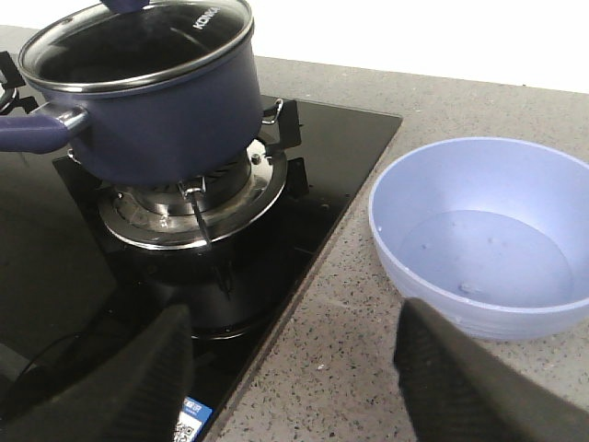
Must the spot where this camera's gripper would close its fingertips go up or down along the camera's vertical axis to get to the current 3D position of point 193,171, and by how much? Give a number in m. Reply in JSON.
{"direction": "up", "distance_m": 0.061}

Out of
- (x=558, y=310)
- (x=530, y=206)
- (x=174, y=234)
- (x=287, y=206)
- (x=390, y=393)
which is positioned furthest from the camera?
(x=287, y=206)

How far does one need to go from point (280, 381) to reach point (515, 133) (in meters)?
0.32

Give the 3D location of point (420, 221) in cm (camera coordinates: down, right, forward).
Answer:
(0.8, 9.3, 34.5)

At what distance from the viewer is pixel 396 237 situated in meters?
0.33

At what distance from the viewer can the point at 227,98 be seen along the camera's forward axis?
31.4 cm

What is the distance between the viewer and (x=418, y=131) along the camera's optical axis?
0.46m

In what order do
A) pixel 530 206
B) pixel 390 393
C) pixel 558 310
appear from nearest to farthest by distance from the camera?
pixel 558 310 → pixel 390 393 → pixel 530 206

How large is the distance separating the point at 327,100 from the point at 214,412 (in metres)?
0.36

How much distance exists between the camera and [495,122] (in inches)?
17.76

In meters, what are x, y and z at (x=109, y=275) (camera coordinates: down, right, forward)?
(0.051, -0.149, 0.357)

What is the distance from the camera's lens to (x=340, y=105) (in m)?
0.51

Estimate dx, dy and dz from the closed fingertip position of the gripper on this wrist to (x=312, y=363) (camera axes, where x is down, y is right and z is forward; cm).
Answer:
(6.4, 0.8, 16.9)

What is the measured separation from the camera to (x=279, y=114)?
403 mm

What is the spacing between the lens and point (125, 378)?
7.9 centimetres

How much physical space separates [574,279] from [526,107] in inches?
9.37

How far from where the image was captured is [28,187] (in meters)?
0.46

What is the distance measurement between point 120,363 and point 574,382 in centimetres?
26.8

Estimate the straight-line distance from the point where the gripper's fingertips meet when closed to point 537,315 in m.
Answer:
0.15

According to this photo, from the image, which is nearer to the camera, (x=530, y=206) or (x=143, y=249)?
(x=530, y=206)

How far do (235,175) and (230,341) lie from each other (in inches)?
5.66

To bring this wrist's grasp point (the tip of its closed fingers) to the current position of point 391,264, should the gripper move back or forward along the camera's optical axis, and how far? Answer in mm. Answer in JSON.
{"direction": "forward", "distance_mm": 134}

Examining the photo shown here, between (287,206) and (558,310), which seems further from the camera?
(287,206)

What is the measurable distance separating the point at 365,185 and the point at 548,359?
197 mm

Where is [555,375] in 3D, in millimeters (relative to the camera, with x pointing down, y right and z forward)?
(95, 149, 264)

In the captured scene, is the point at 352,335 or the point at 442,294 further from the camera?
the point at 352,335

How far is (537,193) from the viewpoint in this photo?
1.029 feet
